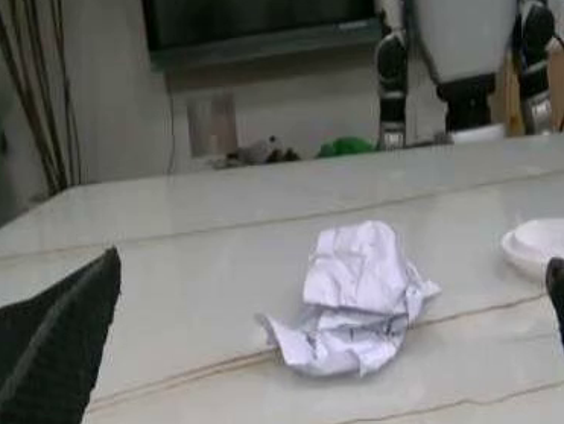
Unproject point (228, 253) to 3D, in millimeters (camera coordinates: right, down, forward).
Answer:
(-63, 38, 581)

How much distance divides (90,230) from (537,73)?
2.903 ft

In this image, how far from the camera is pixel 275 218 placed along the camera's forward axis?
67.4 cm

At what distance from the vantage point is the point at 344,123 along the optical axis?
2540 mm

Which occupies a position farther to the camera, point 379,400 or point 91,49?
point 91,49

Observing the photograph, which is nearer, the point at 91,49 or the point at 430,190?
the point at 430,190

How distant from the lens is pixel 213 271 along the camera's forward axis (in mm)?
538

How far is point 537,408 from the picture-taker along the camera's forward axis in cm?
29.3

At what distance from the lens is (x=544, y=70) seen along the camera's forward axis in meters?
1.015

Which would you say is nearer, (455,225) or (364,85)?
(455,225)

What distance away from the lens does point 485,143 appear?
0.889 metres

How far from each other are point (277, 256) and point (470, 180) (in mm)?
321

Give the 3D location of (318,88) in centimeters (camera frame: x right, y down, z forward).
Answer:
(18.2, -45.6, 250.8)

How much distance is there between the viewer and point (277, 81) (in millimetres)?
2523

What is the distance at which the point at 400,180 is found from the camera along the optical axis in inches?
29.67

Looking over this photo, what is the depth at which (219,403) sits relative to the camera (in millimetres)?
336

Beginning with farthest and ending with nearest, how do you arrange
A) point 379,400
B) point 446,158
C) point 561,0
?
point 561,0 > point 446,158 > point 379,400

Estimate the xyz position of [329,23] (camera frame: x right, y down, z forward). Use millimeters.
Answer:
(217, -646, 2322)

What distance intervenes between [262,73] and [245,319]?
2.168m

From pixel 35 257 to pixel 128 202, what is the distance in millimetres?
222

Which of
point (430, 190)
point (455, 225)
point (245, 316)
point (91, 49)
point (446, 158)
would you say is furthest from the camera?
point (91, 49)

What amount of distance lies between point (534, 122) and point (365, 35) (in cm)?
135.4

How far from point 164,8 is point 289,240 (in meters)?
2.038
